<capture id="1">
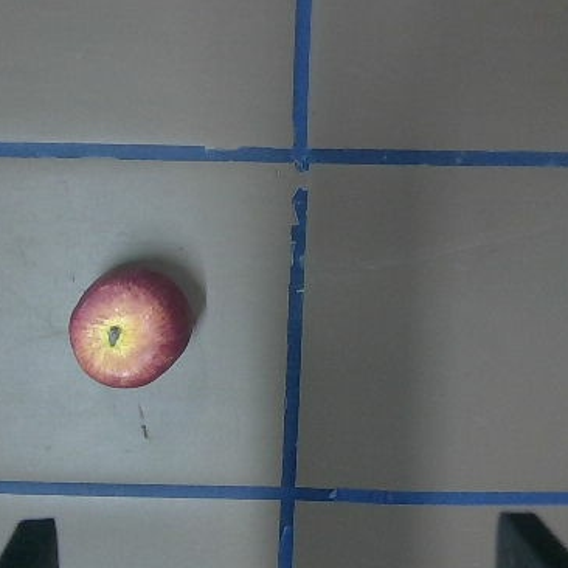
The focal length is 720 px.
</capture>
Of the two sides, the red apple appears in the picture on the left.
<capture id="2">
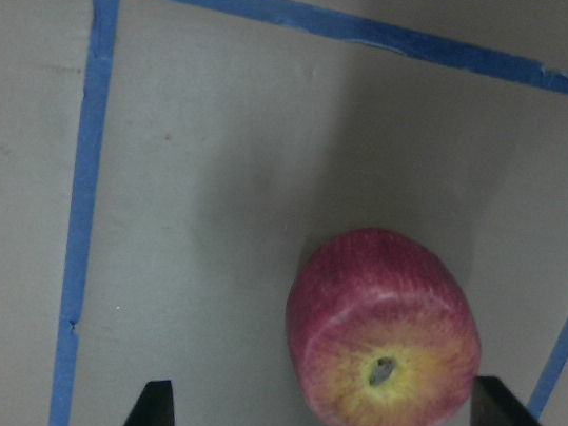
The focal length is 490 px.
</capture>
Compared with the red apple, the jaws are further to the left in the image.
